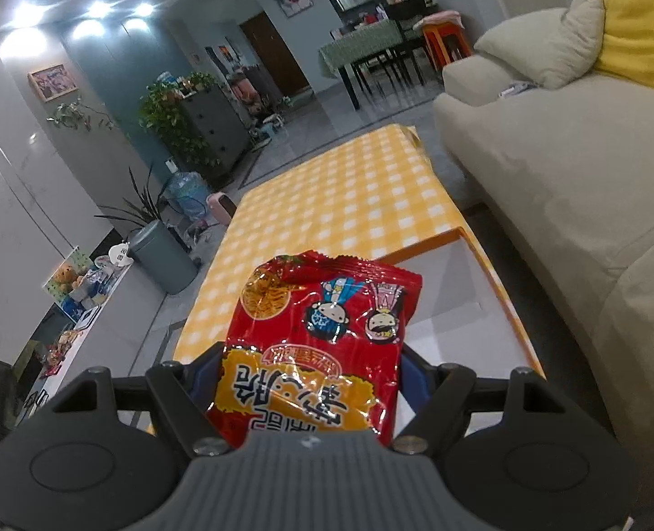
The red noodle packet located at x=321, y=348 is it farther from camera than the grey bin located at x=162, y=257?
No.
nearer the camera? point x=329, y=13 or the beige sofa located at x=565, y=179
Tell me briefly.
Looks like the beige sofa located at x=565, y=179.
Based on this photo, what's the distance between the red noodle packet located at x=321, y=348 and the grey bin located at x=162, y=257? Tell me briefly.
Roughly 73.1 in.
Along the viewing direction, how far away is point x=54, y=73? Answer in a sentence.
It's 63.4 in away.
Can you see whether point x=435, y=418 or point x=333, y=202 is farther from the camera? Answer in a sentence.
The farther one is point x=333, y=202.
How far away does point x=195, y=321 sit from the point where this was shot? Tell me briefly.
About 25.8 in from the camera.
